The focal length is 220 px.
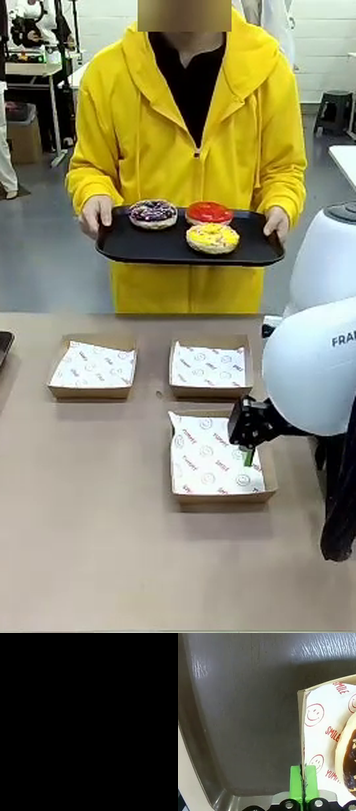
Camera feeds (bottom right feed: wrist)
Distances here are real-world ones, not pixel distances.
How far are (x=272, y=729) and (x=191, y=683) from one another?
0.371 ft

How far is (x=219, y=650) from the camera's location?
0.235m

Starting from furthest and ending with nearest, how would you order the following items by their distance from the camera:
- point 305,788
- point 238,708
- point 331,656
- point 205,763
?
point 205,763, point 238,708, point 331,656, point 305,788

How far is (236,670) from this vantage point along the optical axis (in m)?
0.240

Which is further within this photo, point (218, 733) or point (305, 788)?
point (218, 733)

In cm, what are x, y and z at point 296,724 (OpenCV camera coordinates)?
(3.4, 0.3, 25.2)

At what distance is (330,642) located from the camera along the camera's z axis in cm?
21.4

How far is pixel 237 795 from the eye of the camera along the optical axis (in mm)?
305

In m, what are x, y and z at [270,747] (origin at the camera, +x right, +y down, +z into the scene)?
(0.004, 0.031, 0.268)

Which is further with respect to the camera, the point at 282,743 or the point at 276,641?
the point at 282,743

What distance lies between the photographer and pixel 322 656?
22.0 cm

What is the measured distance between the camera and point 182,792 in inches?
12.86

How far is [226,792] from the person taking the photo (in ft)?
1.001

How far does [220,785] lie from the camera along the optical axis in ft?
0.985

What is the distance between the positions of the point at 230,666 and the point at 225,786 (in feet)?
0.551

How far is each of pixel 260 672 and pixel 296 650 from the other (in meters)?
0.047

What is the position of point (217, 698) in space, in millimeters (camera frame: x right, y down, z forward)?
(-60, -28, 255)

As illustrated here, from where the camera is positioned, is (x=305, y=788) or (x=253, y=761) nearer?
(x=305, y=788)

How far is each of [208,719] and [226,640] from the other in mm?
99

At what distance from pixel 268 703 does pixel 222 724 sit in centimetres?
6.3

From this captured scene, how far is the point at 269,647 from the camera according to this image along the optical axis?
225 mm

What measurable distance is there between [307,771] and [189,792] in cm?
25.5

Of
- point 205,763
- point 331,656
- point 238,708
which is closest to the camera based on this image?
point 331,656
